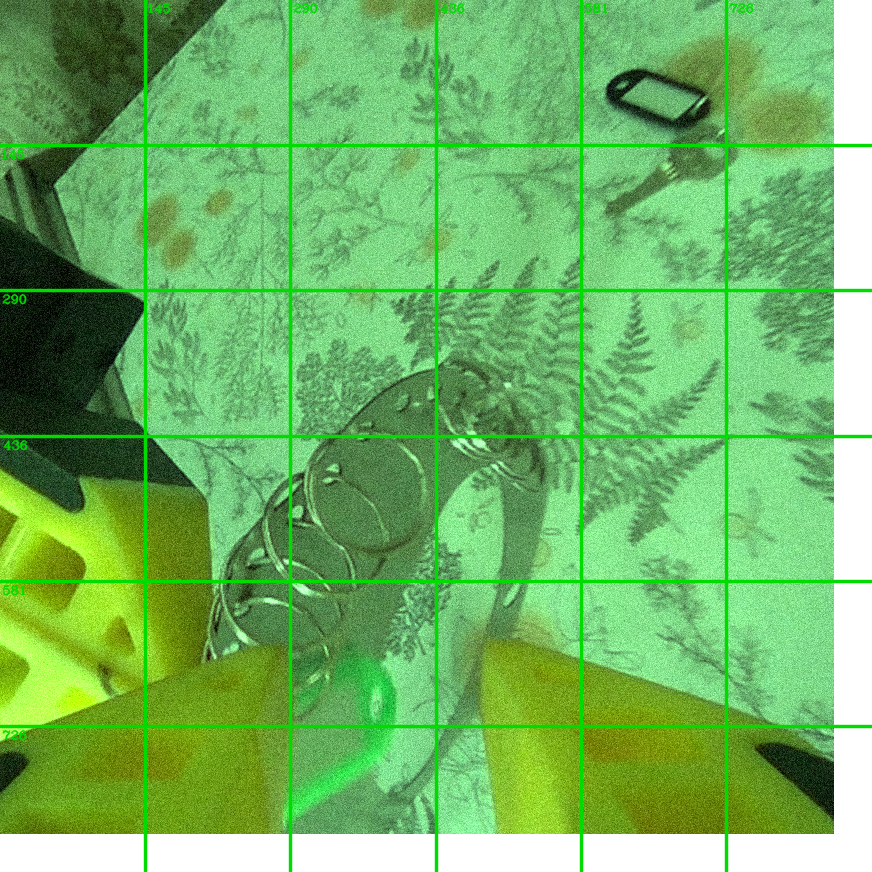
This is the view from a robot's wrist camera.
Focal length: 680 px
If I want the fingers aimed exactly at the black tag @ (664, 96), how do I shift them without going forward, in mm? 121 to the right, 74 up
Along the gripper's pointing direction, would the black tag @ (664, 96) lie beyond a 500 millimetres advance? Nope
